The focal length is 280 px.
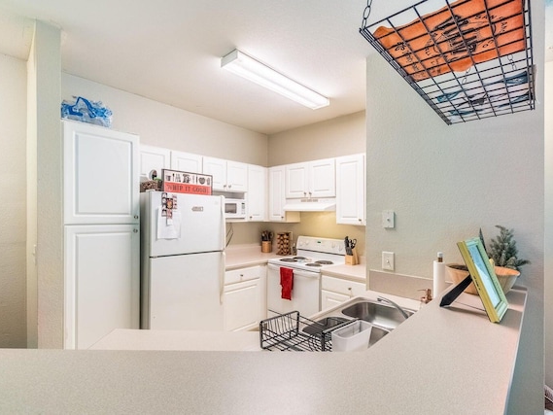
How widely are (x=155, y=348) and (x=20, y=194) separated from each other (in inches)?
79.0

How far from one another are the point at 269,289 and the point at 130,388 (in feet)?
9.49

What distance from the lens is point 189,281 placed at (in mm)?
2531

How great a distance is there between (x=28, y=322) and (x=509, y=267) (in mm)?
3091

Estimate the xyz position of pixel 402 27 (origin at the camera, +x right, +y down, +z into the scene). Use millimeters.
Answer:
(377, -537, 825)

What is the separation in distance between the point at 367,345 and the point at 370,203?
1078 mm

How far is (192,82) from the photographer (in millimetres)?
2552

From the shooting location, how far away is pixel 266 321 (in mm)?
1004

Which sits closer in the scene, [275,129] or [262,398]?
[262,398]

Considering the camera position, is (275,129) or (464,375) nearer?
(464,375)

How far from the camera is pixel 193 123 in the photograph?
133 inches

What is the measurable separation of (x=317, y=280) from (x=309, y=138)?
1955mm

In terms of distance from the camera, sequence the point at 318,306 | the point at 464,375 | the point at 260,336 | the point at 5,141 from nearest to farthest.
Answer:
1. the point at 464,375
2. the point at 260,336
3. the point at 5,141
4. the point at 318,306

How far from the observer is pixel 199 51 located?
2.06 meters

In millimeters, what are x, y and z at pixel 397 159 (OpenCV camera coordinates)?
(797, -315, 1829)

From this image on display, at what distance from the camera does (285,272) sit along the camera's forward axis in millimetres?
3065

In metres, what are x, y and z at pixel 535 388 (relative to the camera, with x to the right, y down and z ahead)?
(1.27, 0.88, 1.36)

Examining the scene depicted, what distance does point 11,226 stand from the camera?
2113 mm

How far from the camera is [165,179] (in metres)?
2.48

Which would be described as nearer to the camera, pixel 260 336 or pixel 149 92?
pixel 260 336

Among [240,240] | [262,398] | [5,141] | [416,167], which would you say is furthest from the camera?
[240,240]

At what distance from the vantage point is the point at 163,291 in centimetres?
237

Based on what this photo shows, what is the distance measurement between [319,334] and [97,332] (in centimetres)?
190
